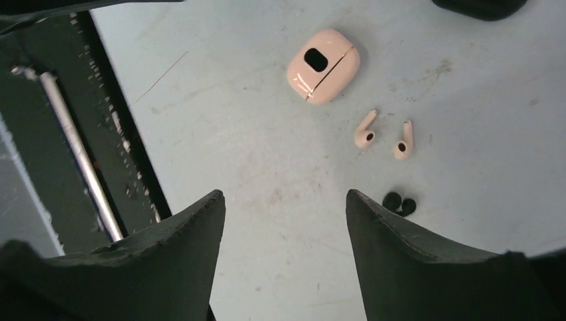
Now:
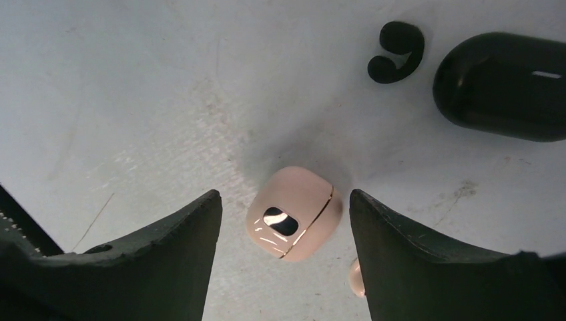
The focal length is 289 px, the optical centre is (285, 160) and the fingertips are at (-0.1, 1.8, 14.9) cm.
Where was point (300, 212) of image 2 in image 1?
[330, 54]
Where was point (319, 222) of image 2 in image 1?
[341, 65]
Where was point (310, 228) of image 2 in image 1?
[335, 68]
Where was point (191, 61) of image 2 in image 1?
out of view
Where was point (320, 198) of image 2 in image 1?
[343, 49]
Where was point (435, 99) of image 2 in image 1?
out of view
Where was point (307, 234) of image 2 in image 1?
[332, 73]
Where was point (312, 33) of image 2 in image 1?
out of view
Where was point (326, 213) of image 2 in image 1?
[347, 60]
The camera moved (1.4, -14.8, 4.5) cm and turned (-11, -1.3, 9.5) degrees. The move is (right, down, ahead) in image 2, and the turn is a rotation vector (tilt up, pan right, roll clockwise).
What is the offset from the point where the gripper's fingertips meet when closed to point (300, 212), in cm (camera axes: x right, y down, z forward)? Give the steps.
Match in image 1: (330, 54)
Lens distortion: small
With the camera's turn undone = (330, 54) rotated by (11, 1.3, -9.5) degrees = (317, -22)
Shift in y = -22 − 212 = -234 px
Pixels from centre = -22 − 160 = -182 px
Depth = (focal length × move down − pixels from centre × move ahead) / shift = (289 × (-14.8) − (-182) × 4.5) / (-234) = (-4277.2 − (-819)) / (-234) = -3458.2 / (-234) = 14.8 cm
Right of the camera = (x − centre x) × depth / focal length = (300 − 285) × 14.8 / 289 = 0.8 cm
Down from the camera = (y − centre y) × depth / focal length = (212 − 160) × 14.8 / 289 = 2.7 cm
Offset = (right, down, depth) − fingertips = (0.8, 2.7, 14.8) − (-0.1, 1.8, 14.9) = (0.9, 0.9, -0.1) cm
Between the fingers? yes
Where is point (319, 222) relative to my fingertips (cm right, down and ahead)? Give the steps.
Match in image 1: (341, 65)
Lens distortion: small
With the camera's turn undone = (341, 65) rotated by (11, 1.3, -9.5) degrees = (330, -12)
Shift in y = -12 − 222 = -234 px
Pixels from centre = -12 − 160 = -172 px
Depth = (focal length × move down − pixels from centre × move ahead) / shift = (289 × (-14.8) − (-172) × 4.5) / (-234) = (-4277.2 − (-774)) / (-234) = -3503.2 / (-234) = 15.0 cm
Right of the camera = (x − centre x) × depth / focal length = (319 − 285) × 15.0 / 289 = 1.8 cm
Down from the camera = (y − centre y) × depth / focal length = (222 − 160) × 15.0 / 289 = 3.2 cm
Offset = (right, down, depth) − fingertips = (1.8, 3.2, 15.0) − (-0.1, 1.8, 14.9) = (1.9, 1.4, 0.1) cm
Between the fingers? yes
